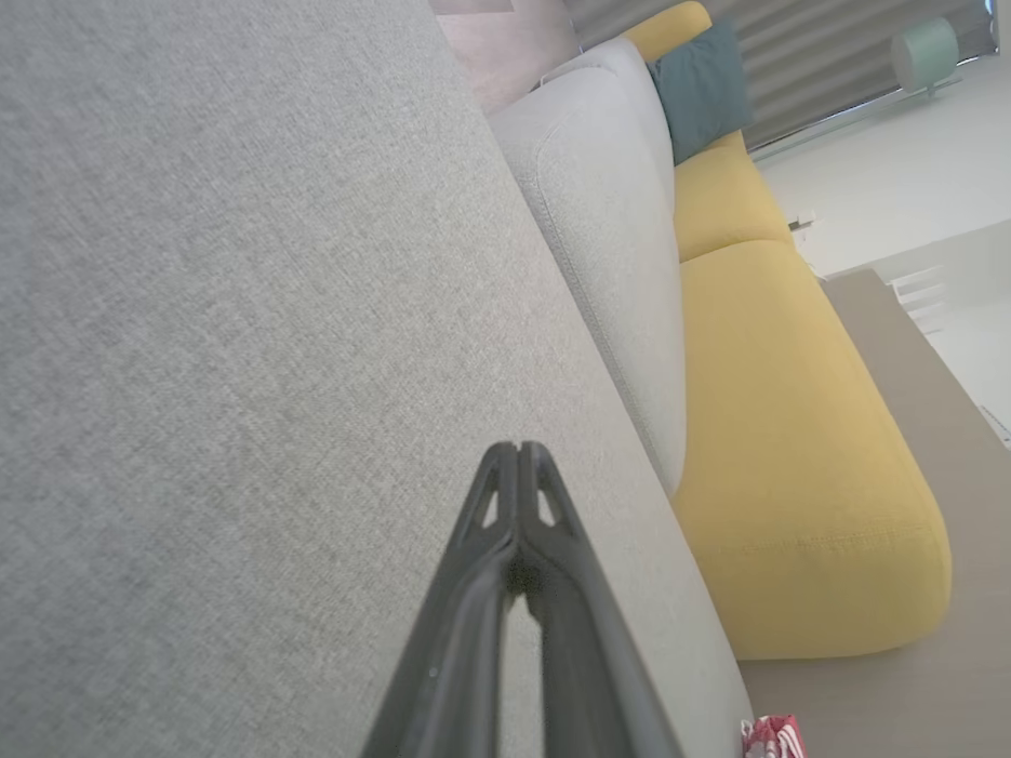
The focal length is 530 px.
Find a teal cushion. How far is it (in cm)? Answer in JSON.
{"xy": [695, 74], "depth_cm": 226.4}
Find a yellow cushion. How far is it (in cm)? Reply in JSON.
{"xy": [811, 522], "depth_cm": 73.8}
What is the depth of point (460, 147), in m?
0.30
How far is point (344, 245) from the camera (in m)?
0.19
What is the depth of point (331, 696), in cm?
14.7
